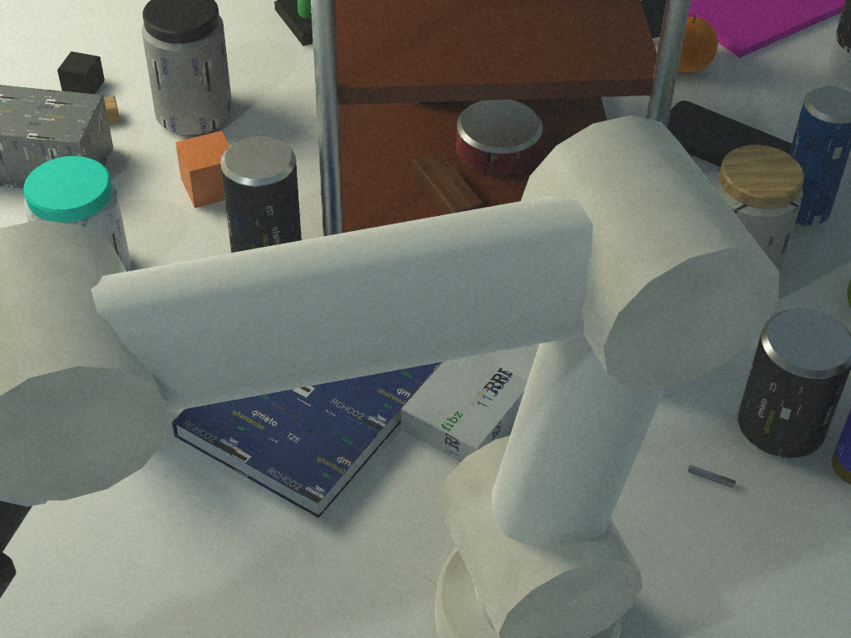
Of the two, the can seen at (261, 193) and the spot at pixel (761, 122), the one nearest the camera is the can seen at (261, 193).
The camera sees the spot at pixel (310, 128) at a depth of 142 cm.
Looking at the block seen at (203, 167) and the spot at pixel (327, 558), what sits nearer the lens is the spot at pixel (327, 558).
Measured from the camera, the closer of the spot at pixel (327, 488) and the spot at pixel (487, 144) is the spot at pixel (327, 488).
Relative to the camera, the spot at pixel (563, 65) sits at a depth of 117 cm.
In this image, the depth of the spot at pixel (455, 388) is roughly 114 cm.
The distance of the can seen at (261, 193) from the block seen at (203, 167) is about 14 cm.
distance from the spot at pixel (310, 128) to the spot at pixel (327, 558) is roughly 53 cm
